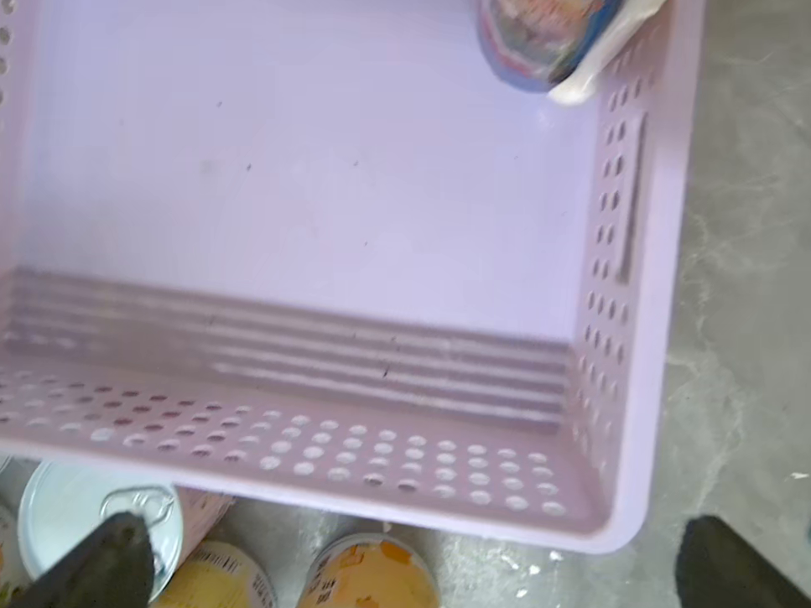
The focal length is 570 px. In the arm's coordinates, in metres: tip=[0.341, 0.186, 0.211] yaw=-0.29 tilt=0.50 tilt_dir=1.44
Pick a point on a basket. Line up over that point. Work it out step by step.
Basket: pixel (244, 256)
Spot straight below the gripper: (439, 338)
Gap right in the picture ≈ -0.107 m
Gap up in the picture ≈ 0.039 m
Picture right, in the arm's axes = (cos(yaw), sin(yaw)) = (cos(-0.29), sin(-0.29)) = (0.958, -0.286)
Picture up, in the arm's axes = (-sin(yaw), cos(yaw)) = (0.286, 0.958)
Move = gap right × picture right + gap up × picture up = -0.107 × (0.958, -0.286) + 0.039 × (0.286, 0.958) = (-0.091, 0.068) m
Target = tip + move = (0.341, 0.186) + (-0.091, 0.068) = (0.250, 0.254) m
Distance to move = √((-0.091)² + 0.068²) = 0.114 m
Lined up before the move (within 0.02 m)? 0.114 ≥ 0.02, so no
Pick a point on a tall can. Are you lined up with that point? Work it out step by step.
Tall can: pixel (70, 494)
Spot straight below the gripper: (439, 338)
Gap right in the picture ≈ -0.163 m
Gap up in the picture ≈ -0.059 m
Picture right, in the arm's axes = (cos(yaw), sin(yaw)) = (cos(-0.29), sin(-0.29)) = (0.958, -0.286)
Picture up, in the arm's axes = (-sin(yaw), cos(yaw)) = (0.286, 0.958)
Move = gap right × picture right + gap up × picture up = -0.163 × (0.958, -0.286) + (-0.059) × (0.286, 0.958) = (-0.173, -0.010) m
Target = tip + move = (0.341, 0.186) + (-0.173, -0.010) = (0.168, 0.176) m
Distance to move = √((-0.173)² + (-0.010)²) = 0.173 m
Lined up (within 0.02 m)? 0.173 ≥ 0.02, so no
